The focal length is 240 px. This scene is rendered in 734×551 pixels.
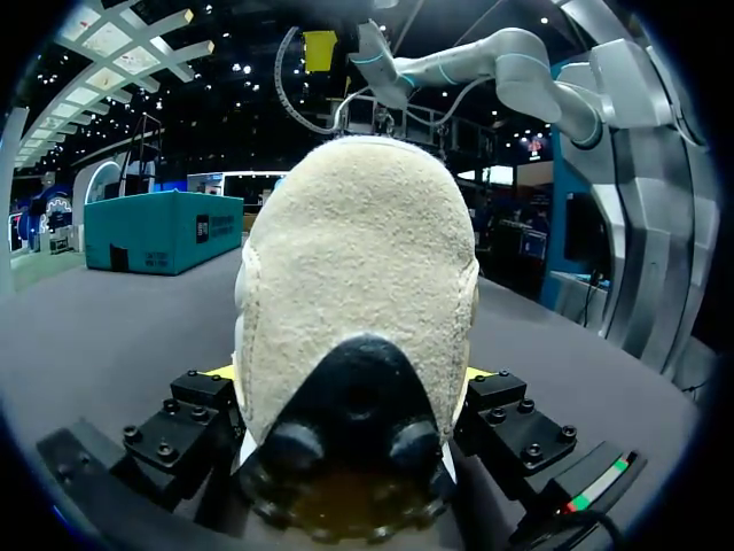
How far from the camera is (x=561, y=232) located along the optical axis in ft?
5.014

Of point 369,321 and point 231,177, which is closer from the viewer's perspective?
point 369,321

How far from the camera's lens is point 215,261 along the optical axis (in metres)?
0.453

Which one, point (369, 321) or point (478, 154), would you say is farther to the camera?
point (478, 154)

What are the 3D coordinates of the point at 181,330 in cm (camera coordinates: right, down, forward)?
(-16.3, 5.1, 17.6)

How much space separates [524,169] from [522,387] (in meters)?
3.760

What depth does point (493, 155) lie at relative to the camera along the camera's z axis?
233.0 centimetres

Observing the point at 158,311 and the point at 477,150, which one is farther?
the point at 477,150

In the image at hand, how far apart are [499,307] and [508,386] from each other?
0.957 ft

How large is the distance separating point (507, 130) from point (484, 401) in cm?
362.6

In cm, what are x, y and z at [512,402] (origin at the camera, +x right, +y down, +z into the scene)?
(5.3, 4.4, 6.3)

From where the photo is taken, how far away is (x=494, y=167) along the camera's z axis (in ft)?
8.057

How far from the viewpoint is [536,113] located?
299 mm

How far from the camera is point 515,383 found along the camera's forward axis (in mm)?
66

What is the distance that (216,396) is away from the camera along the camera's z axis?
0.060m

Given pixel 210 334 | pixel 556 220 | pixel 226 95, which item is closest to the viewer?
pixel 210 334

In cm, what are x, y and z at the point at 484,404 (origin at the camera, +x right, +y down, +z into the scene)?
(4.1, 4.2, 6.3)

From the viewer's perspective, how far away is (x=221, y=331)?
19.1 cm

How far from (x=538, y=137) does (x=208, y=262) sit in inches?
153.55

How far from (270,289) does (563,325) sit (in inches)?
14.40

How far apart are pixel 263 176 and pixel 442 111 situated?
3.422 metres

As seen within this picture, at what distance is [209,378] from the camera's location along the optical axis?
0.068 meters

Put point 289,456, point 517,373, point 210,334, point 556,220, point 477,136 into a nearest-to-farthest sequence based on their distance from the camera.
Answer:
1. point 289,456
2. point 517,373
3. point 210,334
4. point 556,220
5. point 477,136
